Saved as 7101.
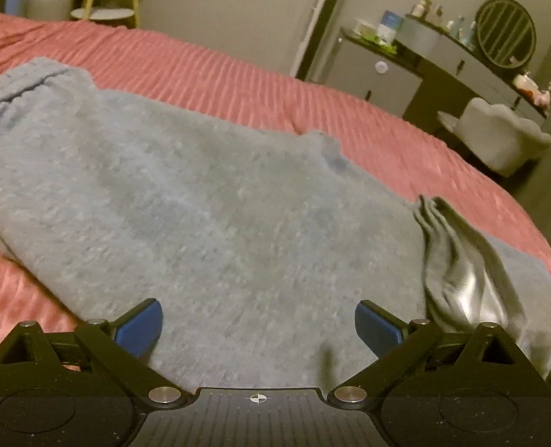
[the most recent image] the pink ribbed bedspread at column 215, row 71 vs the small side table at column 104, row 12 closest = The pink ribbed bedspread
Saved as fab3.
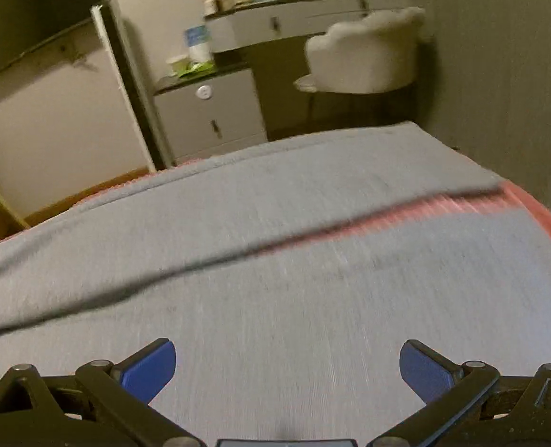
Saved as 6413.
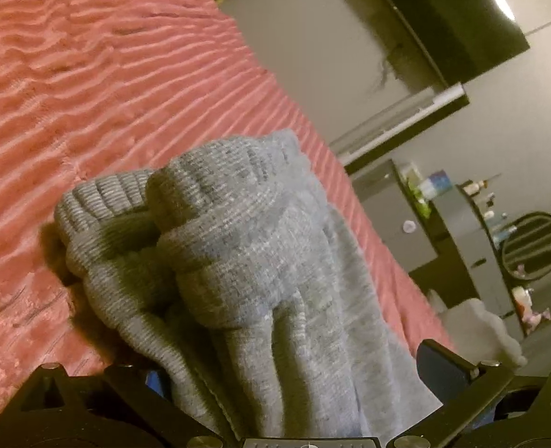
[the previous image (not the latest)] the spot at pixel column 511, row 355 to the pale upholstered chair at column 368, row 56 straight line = 1174 mm
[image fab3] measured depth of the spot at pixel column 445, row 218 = 363 mm
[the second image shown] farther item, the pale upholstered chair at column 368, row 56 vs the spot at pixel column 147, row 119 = The spot at pixel column 147, row 119
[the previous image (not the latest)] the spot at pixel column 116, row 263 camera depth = 404 mm
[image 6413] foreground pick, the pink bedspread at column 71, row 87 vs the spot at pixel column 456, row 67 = The pink bedspread at column 71, row 87
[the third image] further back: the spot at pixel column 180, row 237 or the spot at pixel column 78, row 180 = The spot at pixel column 78, row 180
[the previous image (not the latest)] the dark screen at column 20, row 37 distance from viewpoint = 1270 mm
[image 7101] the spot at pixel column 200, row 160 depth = 237 mm
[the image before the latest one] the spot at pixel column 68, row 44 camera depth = 1442 mm
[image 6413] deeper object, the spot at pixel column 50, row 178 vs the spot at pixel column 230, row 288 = The spot at pixel column 50, row 178
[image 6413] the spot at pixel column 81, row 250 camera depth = 110 mm
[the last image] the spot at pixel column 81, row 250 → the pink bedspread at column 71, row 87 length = 108 mm
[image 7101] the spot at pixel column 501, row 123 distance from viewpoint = 1063 mm
